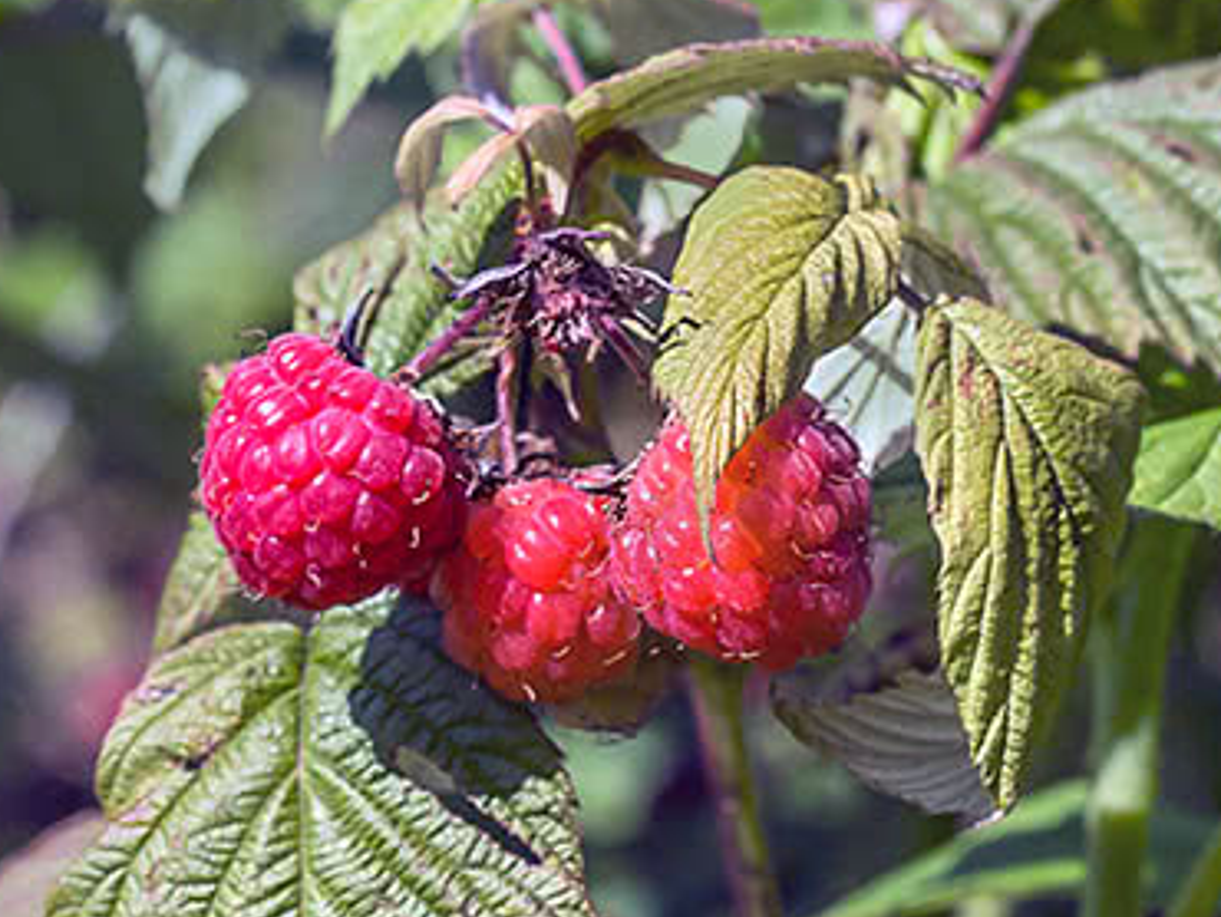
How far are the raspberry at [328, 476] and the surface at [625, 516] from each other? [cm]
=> Around 1.9 cm
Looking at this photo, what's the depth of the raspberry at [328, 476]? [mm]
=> Around 228 mm
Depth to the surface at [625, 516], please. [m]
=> Around 0.234 m
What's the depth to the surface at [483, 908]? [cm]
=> Around 24.0 cm
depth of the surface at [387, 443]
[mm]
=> Around 234 mm
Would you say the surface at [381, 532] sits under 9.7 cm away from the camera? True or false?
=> False
